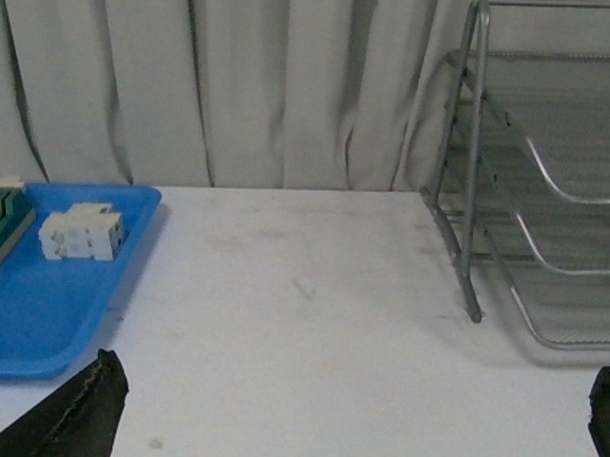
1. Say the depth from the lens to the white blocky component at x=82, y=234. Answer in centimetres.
58.2
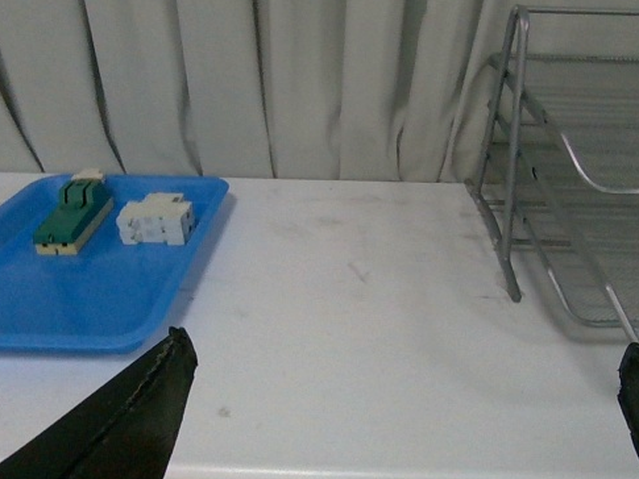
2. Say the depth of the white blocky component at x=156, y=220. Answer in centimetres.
59.7
